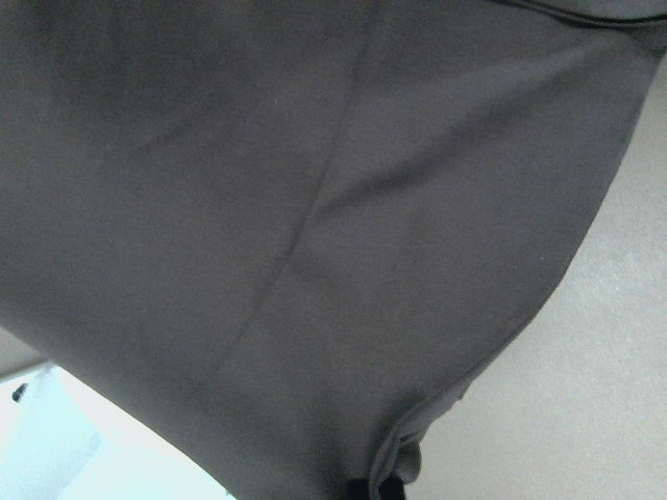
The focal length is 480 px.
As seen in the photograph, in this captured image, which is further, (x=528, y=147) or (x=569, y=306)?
(x=569, y=306)

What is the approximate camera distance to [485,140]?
0.717ft

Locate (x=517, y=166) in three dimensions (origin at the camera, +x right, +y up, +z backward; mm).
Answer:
(84, 38, -221)

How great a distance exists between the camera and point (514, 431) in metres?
0.308

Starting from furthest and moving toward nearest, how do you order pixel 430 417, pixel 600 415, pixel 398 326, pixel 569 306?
pixel 600 415, pixel 569 306, pixel 398 326, pixel 430 417

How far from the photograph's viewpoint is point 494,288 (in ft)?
0.740

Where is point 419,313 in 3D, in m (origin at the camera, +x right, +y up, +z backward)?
(0.038, -0.029, -0.215)

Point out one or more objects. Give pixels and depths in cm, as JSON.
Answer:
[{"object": "shirt fabric", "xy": [314, 208], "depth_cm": 22.5}]

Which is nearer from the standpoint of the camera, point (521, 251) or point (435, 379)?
point (435, 379)

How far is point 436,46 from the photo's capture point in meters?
0.220

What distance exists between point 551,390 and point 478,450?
0.064 metres

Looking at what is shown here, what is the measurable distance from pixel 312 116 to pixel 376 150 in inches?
1.43

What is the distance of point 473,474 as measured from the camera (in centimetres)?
32.3

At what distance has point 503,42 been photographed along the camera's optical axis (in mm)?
214

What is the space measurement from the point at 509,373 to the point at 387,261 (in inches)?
5.18

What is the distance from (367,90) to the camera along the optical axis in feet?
0.736

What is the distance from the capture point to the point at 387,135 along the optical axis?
8.69 inches

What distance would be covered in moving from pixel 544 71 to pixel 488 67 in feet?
0.079
